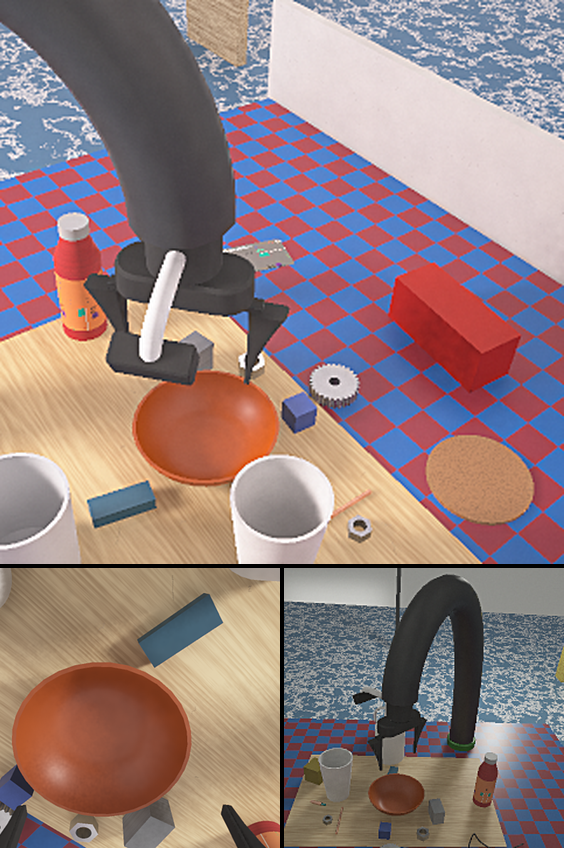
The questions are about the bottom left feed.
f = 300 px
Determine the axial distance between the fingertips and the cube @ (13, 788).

Still 0.093 meters.

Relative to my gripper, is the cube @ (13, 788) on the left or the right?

I'd say left.

